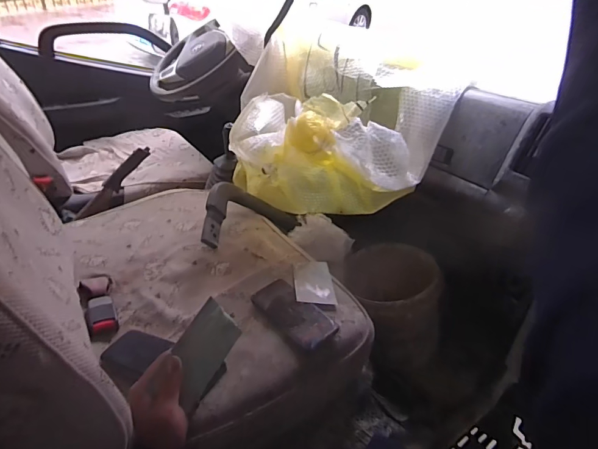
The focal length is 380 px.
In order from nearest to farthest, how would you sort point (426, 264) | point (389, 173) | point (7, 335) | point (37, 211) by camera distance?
point (7, 335) < point (37, 211) < point (389, 173) < point (426, 264)

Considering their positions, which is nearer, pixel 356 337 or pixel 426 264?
pixel 356 337

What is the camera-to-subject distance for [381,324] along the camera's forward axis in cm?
98.8

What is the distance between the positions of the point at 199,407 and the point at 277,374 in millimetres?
120

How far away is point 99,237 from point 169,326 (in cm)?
35.4

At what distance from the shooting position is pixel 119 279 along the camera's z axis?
31.22 inches

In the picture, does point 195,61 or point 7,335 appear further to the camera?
point 195,61

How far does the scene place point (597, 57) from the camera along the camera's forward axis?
0.229m

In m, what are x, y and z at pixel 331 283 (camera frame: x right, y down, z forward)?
(0.064, 0.114, 0.745)

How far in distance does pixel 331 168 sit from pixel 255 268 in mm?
312

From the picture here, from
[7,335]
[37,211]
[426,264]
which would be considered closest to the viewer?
[7,335]

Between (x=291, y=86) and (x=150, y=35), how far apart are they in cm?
82.4

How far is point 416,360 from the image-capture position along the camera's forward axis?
1032 mm

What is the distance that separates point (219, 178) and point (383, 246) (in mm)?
516

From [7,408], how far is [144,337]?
0.333 m

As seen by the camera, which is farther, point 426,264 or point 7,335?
point 426,264

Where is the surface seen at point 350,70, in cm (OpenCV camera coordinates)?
(13.2, -39.6, 99.1)

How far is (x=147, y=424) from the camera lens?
1.546 feet

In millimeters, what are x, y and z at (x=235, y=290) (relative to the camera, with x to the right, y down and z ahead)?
(-123, 127, 746)

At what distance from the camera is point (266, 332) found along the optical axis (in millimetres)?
651

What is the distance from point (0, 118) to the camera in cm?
85.9

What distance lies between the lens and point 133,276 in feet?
2.629

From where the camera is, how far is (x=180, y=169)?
1.219 meters
